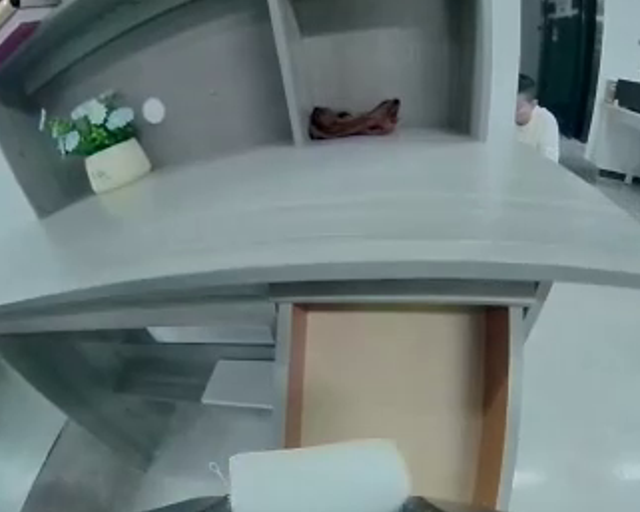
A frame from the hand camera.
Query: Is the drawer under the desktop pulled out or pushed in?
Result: The drawer is pulled out.
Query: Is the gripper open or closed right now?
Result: Can't tell from this view
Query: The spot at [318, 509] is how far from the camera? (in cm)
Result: 7.4 cm
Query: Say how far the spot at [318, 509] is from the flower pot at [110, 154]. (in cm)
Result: 63.5 cm
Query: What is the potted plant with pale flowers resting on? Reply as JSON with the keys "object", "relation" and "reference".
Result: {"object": "potted plant", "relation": "on", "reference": "desktop"}
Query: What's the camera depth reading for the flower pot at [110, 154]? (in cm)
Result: 50.1 cm
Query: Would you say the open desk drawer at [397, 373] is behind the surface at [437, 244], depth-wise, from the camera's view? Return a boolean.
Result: True
